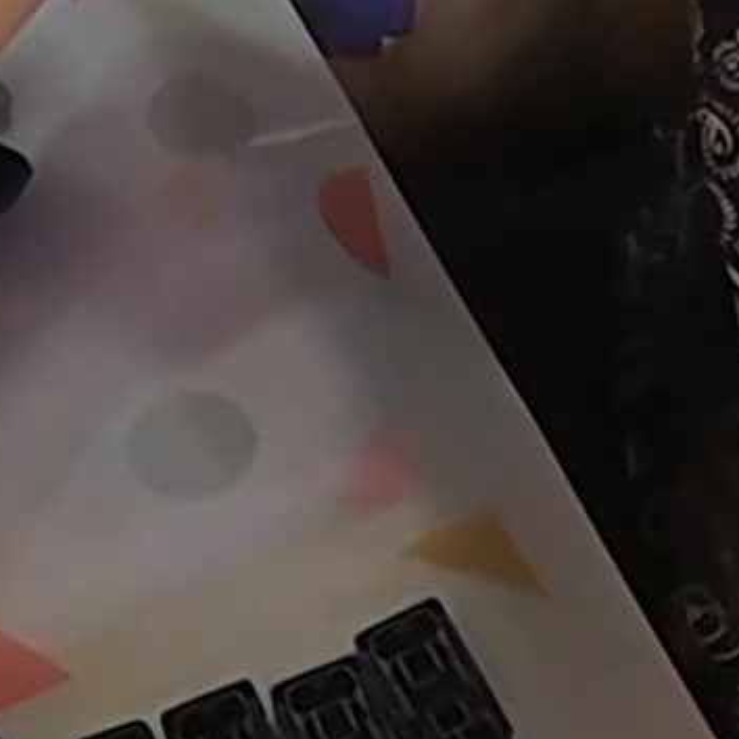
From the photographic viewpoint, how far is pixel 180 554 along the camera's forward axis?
33.9 centimetres

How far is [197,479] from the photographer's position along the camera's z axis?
34.7 centimetres

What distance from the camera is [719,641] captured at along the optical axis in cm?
40.0

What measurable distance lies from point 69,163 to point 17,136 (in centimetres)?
2.0

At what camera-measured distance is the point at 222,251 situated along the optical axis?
14.91 inches

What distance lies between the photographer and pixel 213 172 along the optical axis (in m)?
0.390

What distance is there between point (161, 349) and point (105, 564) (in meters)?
0.060

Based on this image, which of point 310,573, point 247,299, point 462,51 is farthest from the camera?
point 462,51

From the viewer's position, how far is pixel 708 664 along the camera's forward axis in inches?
15.93

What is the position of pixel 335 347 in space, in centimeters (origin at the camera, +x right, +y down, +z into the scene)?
(-0.9, -0.6, 37.3)

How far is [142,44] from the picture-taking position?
40.3 centimetres

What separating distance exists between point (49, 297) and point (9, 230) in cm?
2.5

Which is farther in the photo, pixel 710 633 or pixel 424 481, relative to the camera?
pixel 710 633

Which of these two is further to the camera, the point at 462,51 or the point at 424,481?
the point at 462,51

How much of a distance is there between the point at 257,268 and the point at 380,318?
3.7 cm

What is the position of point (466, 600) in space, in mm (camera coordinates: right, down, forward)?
(24, 58, 338)

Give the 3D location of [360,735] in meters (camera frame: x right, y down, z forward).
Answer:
(-0.002, 0.083, 0.306)

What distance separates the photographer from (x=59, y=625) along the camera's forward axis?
1.087 ft

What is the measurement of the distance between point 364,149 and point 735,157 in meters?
0.137

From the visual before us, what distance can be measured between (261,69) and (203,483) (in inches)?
5.40

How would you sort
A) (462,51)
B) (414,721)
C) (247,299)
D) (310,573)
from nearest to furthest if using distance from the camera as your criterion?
(414,721)
(310,573)
(247,299)
(462,51)

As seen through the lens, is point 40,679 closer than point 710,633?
Yes

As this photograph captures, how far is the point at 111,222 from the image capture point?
380mm
